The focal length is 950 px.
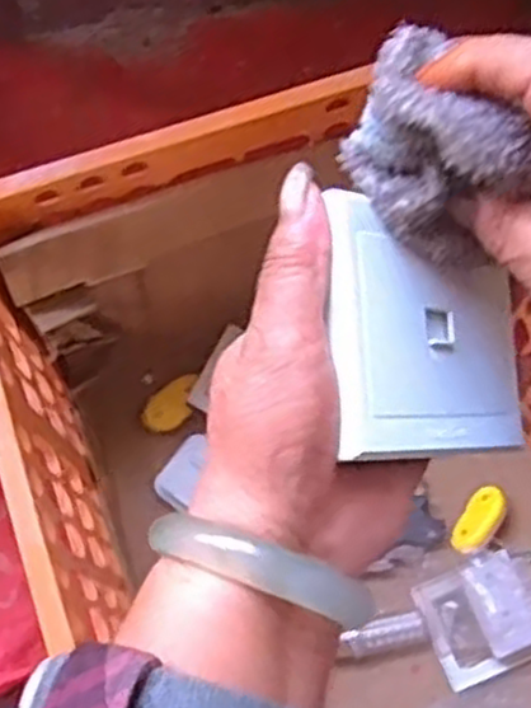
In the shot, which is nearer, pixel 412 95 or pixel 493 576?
pixel 412 95

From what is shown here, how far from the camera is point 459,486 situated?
2.636 ft

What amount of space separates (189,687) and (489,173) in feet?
0.560

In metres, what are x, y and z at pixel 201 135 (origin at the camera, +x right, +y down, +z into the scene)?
(-0.043, -0.146, 0.630)

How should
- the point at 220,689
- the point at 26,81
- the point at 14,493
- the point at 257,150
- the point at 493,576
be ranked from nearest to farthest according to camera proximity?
the point at 220,689, the point at 14,493, the point at 257,150, the point at 493,576, the point at 26,81

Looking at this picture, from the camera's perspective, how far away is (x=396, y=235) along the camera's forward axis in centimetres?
30.9

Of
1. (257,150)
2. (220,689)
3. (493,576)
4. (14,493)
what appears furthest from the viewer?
(493,576)

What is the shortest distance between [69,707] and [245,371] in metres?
0.107

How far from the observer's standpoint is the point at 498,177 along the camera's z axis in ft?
0.914

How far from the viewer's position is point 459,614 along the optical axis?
2.478 ft

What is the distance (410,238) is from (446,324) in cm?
3.4

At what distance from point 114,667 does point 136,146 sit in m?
0.415

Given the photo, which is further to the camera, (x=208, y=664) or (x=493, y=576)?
(x=493, y=576)

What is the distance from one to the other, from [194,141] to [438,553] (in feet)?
1.288

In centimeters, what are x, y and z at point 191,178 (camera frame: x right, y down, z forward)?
(-5.0, -11.9, 64.1)

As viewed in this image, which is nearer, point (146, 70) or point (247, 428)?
point (247, 428)

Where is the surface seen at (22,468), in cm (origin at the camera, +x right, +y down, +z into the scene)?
(-13.9, 6.5, 54.7)

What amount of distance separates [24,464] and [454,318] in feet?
1.031

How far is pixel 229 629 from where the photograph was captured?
10.86 inches

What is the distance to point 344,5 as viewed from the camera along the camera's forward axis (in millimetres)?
1028

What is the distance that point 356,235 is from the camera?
0.991ft

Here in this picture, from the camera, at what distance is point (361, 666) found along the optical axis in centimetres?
75.3

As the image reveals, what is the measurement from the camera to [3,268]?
2.072ft
